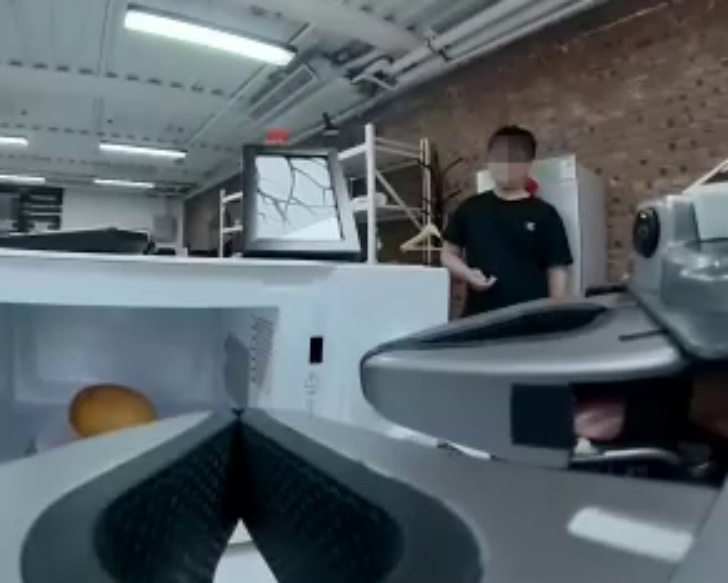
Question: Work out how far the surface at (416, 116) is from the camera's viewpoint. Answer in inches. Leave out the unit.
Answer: 114.4

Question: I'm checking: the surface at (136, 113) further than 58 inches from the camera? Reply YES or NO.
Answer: YES

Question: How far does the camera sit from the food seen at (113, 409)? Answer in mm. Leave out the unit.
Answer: 302

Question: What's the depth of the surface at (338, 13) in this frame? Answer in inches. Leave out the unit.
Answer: 87.0

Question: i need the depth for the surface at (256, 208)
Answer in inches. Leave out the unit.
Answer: 13.6

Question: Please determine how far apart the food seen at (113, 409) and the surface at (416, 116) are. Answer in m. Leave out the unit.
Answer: 3.083

